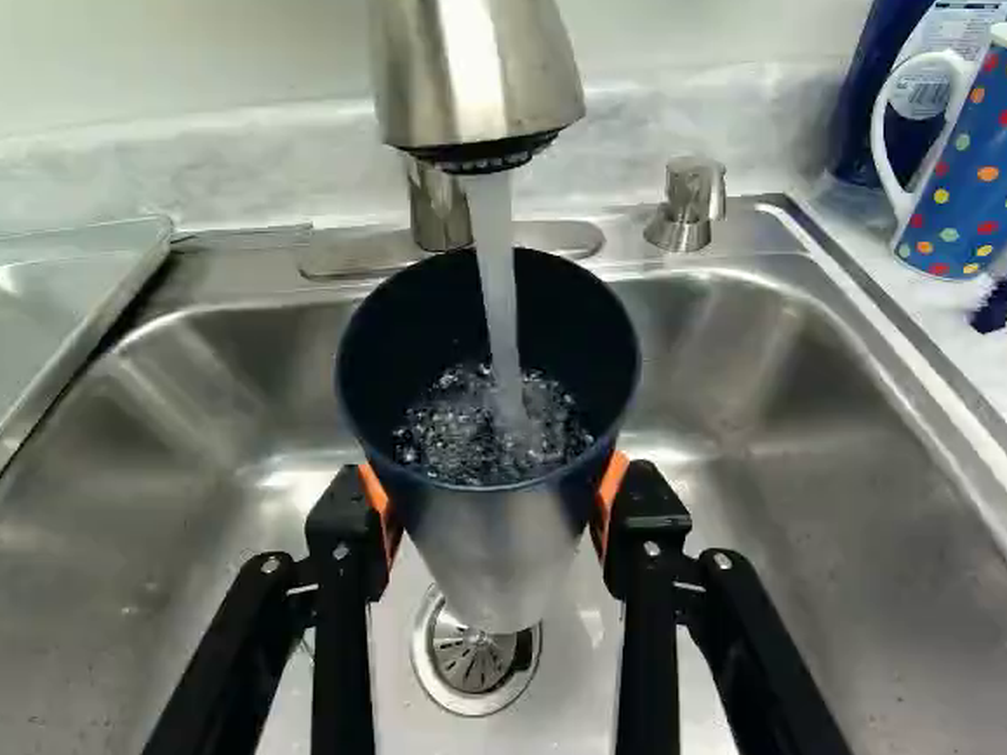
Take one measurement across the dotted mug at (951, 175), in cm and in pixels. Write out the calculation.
Real span ~ 14.6 cm
Endpoints: (951, 51), (951, 279)
Apparent span = 279 - 51 = 228 px
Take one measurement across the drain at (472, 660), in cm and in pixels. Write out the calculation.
Real span ~ 10.4 cm
Endpoints: (413, 638), (528, 682)
Apparent span = sqrt((528 - 413)**2 + (682 - 638)**2) = 123 px
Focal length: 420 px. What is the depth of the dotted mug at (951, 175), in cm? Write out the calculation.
Depth = focal length * real span / apparent span = 420 * 14.6 / 228 = 26.9 cm
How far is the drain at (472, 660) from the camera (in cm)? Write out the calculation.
Depth = focal length * real span / apparent span = 420 * 10.4 / 123 = 35.5 cm
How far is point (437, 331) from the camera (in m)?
0.14
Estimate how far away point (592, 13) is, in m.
0.33
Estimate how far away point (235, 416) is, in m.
0.40
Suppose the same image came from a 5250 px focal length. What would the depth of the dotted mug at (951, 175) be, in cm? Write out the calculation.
Depth = focal length * real span / apparent span = 5250 * 14.6 / 228 = 336.2 cm
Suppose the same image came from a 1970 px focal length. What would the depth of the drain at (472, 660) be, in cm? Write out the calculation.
Depth = focal length * real span / apparent span = 1970 * 10.4 / 123 = 166.6 cm
